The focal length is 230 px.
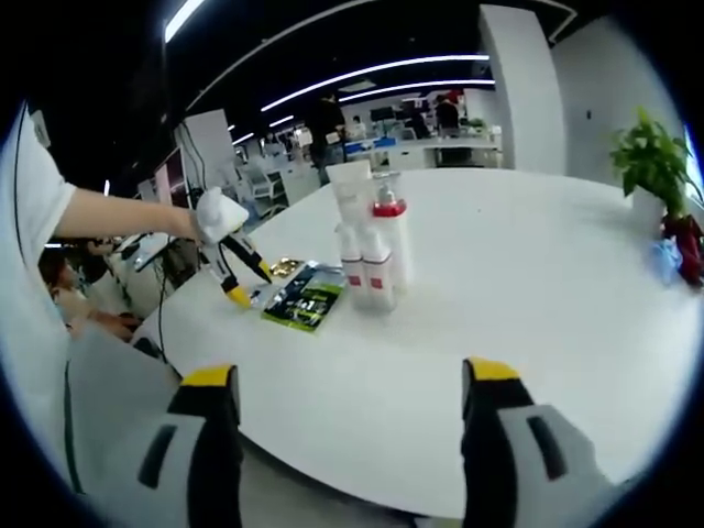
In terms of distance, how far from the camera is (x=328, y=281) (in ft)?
1.266

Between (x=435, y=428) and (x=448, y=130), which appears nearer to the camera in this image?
(x=435, y=428)

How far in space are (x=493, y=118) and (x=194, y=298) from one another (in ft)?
19.124

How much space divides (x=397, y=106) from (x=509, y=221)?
190.09 inches

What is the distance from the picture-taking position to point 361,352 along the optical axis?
0.829 ft

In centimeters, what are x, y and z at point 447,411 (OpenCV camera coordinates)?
(8.9, 13.6, 16.5)

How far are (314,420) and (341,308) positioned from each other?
16.7 centimetres

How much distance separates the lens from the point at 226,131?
3739 mm

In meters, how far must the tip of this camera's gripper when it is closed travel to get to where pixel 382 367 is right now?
0.118

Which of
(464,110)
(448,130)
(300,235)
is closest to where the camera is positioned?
(300,235)

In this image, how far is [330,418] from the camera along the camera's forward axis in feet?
0.615

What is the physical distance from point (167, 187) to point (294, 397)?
81.9 centimetres

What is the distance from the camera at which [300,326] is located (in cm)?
31.1

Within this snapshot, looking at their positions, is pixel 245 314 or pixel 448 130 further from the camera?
pixel 448 130

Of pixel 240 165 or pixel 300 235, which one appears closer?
pixel 300 235

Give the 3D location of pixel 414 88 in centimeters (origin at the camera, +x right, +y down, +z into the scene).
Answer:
(143.8, -392.2, 395.0)

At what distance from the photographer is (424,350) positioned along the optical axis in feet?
0.767

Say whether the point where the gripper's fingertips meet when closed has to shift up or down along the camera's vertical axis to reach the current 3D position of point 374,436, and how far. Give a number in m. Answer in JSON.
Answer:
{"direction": "down", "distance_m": 0.100}

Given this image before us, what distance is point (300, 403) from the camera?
20.8cm

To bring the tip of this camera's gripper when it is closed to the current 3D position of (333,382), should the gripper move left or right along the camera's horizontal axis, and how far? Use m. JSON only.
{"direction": "left", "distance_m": 0.029}

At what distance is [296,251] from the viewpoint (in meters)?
0.524

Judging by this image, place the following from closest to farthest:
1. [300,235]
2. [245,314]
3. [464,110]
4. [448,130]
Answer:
[245,314] → [300,235] → [448,130] → [464,110]

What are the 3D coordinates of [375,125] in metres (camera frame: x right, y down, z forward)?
(0.561, -3.016, 4.423)

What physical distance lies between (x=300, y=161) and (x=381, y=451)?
321.9cm

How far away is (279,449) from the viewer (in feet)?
0.528

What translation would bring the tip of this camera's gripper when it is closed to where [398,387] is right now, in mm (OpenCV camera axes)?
(37, 69, 75)

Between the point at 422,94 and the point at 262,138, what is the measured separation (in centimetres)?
373.8
